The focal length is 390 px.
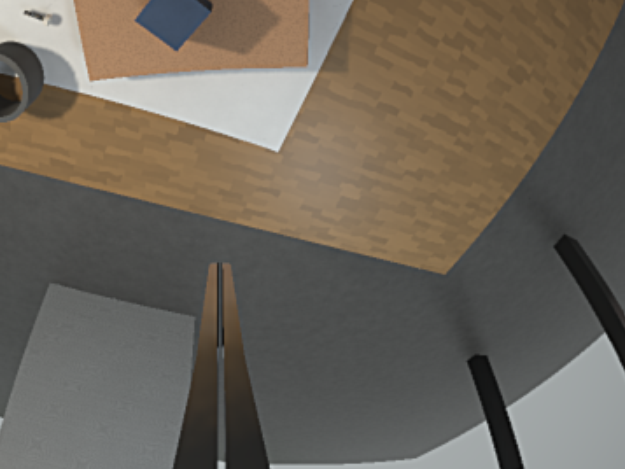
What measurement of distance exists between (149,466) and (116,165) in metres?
1.334

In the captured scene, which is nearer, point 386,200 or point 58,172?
point 58,172

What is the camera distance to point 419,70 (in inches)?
17.90

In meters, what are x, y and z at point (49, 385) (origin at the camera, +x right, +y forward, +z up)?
(-1.040, 1.245, -0.655)

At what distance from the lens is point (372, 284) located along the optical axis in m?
1.916

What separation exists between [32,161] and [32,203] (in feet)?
3.603

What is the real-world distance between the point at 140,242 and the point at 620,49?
2.300 m

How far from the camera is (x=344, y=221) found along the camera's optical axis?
606 millimetres

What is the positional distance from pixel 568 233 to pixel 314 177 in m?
2.094

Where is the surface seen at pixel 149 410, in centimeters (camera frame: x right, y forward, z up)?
(-64.9, 141.8, -76.0)

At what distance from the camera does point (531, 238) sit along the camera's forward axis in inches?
75.71

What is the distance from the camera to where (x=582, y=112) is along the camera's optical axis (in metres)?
1.420

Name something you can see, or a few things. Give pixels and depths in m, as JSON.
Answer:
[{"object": "bolt", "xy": [42, 18], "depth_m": 0.304}, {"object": "cube", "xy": [174, 13], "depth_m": 0.280}]

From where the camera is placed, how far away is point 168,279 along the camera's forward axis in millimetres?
1668

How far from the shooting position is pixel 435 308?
218.6cm

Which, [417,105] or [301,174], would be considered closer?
[417,105]

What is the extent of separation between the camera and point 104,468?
114.5 centimetres
